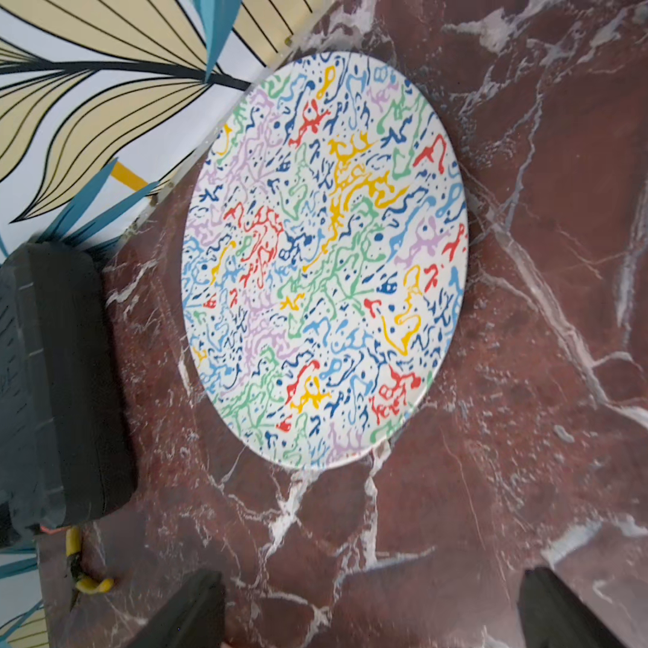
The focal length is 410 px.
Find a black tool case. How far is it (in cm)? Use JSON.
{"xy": [44, 466], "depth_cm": 38.2}
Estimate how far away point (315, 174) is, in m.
0.281
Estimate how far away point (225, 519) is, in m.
0.355
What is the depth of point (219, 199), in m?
0.337
